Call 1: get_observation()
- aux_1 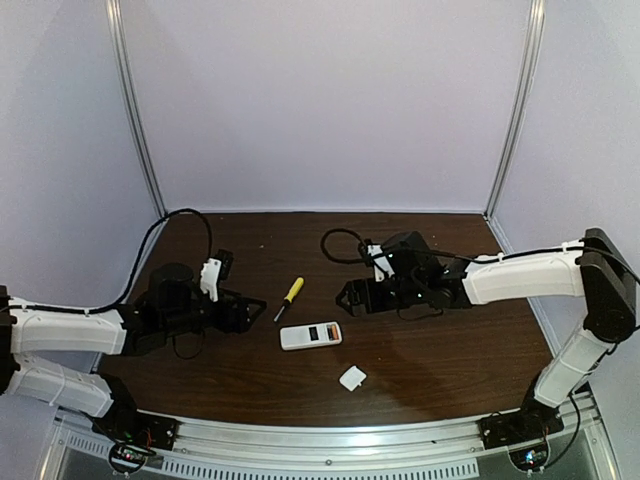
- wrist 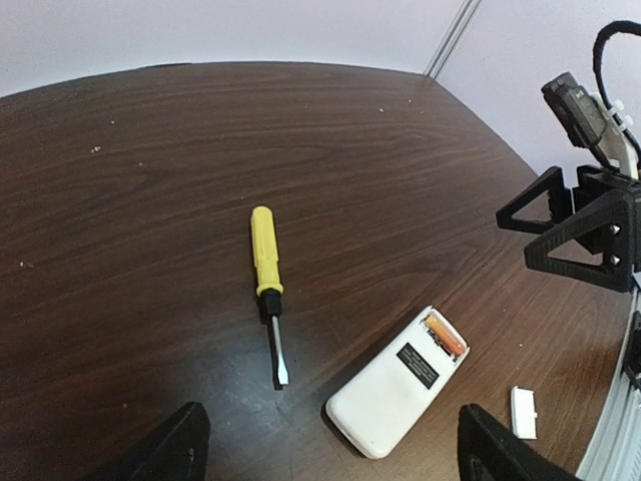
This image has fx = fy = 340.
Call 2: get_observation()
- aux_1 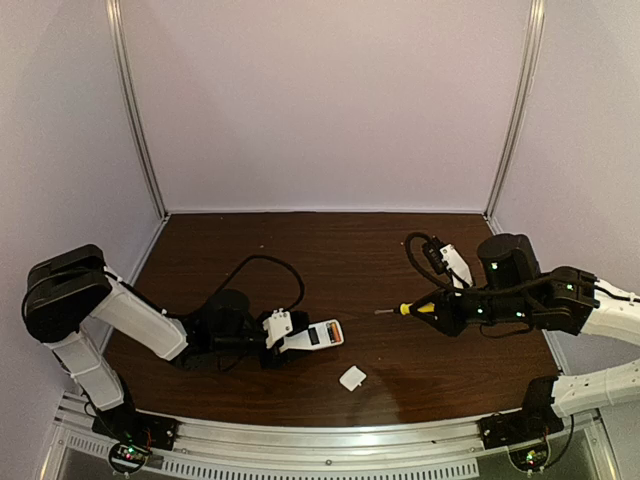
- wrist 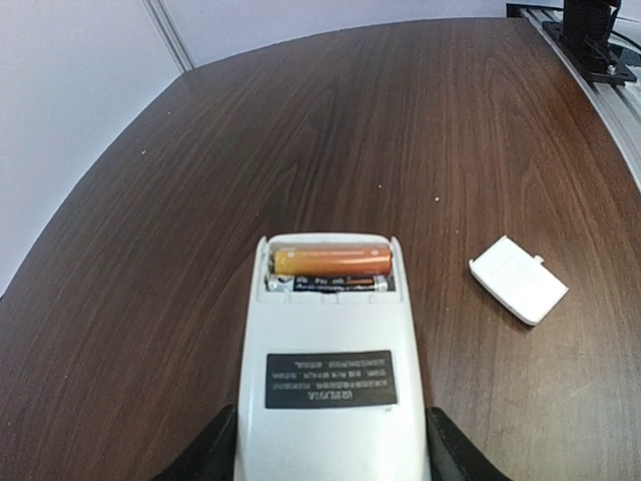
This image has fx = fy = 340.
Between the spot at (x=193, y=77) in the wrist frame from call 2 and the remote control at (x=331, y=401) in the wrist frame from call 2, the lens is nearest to the remote control at (x=331, y=401) in the wrist frame from call 2.
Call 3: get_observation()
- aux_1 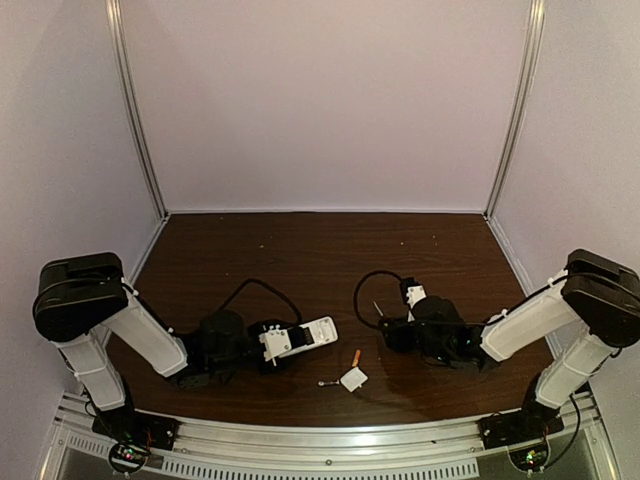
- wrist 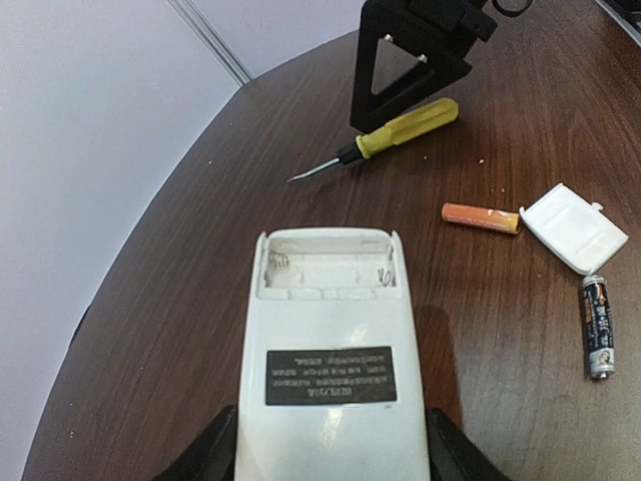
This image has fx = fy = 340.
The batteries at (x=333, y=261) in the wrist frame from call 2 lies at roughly 11.9 cm from the camera.
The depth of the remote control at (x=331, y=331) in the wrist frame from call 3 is 9.9 cm.
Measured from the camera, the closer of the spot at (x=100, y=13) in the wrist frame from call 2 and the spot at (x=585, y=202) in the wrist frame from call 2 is the spot at (x=585, y=202) in the wrist frame from call 2.
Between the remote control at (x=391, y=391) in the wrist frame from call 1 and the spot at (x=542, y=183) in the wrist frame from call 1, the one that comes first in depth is the remote control at (x=391, y=391) in the wrist frame from call 1.
